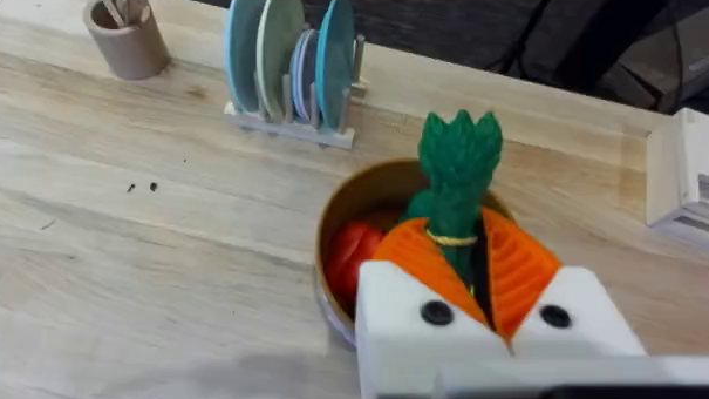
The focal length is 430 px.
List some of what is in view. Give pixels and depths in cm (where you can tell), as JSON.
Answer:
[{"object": "bucket", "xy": [342, 221], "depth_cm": 31.9}, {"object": "vegetable", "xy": [457, 178]}, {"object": "plate rack", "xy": [291, 129], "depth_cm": 41.4}]

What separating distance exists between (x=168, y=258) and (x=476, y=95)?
13.87 inches

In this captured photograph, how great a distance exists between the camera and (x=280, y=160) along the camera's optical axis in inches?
16.06

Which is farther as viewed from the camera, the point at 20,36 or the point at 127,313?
the point at 20,36

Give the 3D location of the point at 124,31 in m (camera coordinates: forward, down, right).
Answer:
(0.386, -0.152, -0.208)

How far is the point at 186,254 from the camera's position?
1.169 feet

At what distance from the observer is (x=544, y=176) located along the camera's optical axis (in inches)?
17.01

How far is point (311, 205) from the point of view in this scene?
0.39 meters

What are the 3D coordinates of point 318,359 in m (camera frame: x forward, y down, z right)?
(0.329, 0.125, -0.028)

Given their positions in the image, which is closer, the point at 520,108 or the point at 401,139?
the point at 401,139

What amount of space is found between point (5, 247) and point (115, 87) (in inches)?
7.02

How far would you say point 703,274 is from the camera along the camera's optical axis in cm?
40.1

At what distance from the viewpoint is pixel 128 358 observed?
315 millimetres

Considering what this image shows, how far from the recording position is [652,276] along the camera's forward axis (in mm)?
394

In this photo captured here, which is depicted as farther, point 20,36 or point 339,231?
point 20,36

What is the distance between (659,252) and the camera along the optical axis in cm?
40.6

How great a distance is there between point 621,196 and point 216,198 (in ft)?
1.29

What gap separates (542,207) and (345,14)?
0.836 ft
